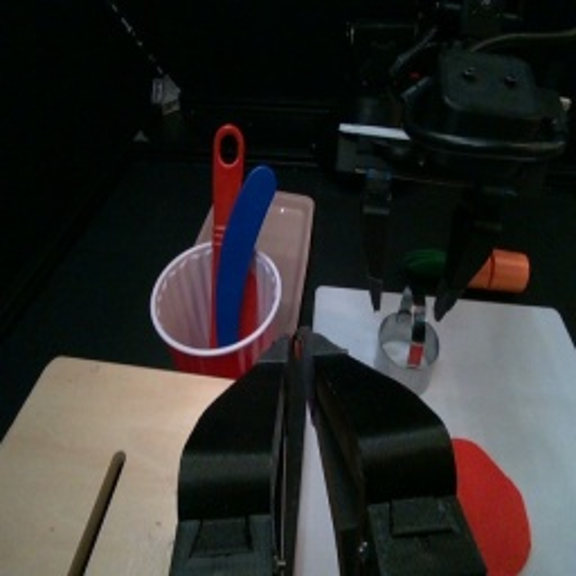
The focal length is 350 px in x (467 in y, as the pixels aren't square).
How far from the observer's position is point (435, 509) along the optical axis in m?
0.07

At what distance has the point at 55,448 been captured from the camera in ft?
0.64

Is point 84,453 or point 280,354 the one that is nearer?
point 280,354

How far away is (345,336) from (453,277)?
0.485 feet

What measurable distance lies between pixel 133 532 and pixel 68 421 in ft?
0.23

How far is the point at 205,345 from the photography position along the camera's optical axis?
0.32 metres

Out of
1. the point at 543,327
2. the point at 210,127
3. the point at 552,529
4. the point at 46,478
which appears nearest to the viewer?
the point at 46,478

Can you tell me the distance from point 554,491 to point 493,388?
79 mm

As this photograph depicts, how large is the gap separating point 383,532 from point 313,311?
0.34 metres

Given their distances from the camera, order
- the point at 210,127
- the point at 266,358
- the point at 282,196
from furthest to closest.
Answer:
the point at 210,127
the point at 282,196
the point at 266,358

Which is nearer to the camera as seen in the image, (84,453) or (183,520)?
(183,520)

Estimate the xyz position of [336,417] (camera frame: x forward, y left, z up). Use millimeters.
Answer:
(91, -13, -25)

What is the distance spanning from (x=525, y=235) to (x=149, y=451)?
0.51m

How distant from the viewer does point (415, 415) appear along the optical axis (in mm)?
78

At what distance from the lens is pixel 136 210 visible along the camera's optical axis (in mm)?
538

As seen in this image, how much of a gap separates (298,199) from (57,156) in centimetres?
33.7

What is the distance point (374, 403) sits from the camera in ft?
0.28

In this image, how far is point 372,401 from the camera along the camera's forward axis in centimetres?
8.5

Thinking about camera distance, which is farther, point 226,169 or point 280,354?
point 226,169

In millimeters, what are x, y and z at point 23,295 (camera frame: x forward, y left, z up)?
(417, 317, -6)

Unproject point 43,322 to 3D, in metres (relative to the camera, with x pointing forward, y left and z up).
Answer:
(0.409, 0.286, -0.030)

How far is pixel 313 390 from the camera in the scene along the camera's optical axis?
119 mm

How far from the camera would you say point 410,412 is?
0.08 metres
